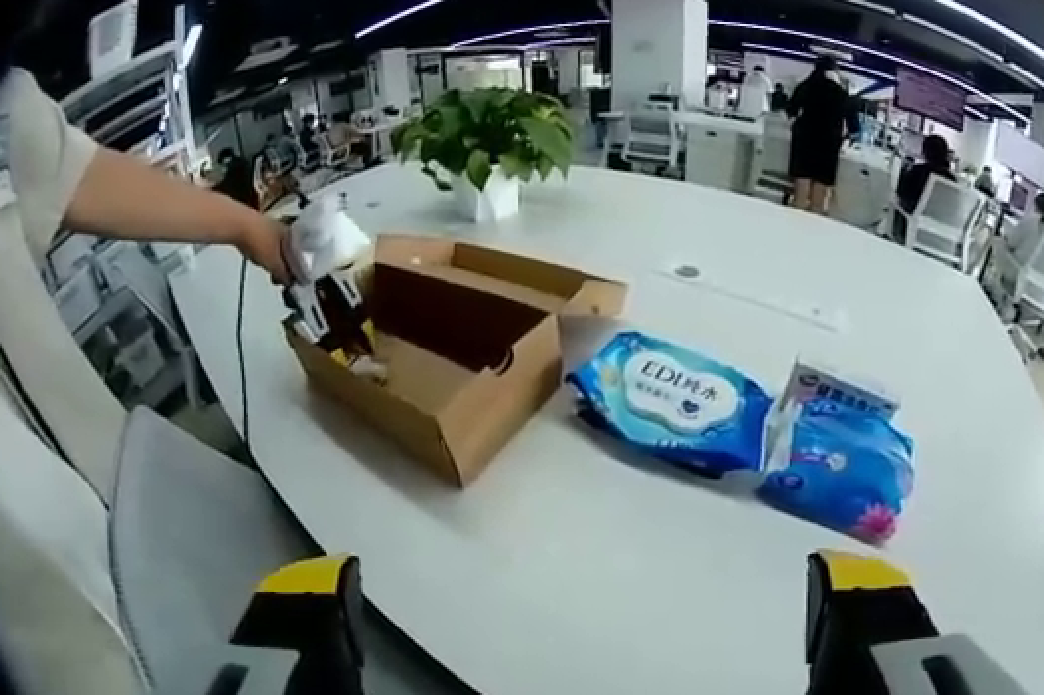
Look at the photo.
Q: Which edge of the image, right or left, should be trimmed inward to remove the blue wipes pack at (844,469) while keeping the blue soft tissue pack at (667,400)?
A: Right.
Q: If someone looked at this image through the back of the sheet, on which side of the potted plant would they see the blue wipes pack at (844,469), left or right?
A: Left.
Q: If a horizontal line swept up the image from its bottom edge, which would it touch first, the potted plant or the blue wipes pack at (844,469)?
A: The blue wipes pack.
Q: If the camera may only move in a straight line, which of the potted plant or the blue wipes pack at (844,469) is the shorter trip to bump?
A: The blue wipes pack.
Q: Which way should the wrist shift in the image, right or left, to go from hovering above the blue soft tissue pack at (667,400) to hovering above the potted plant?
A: Left.
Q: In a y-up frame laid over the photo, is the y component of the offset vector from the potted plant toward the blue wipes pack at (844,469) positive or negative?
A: Negative.
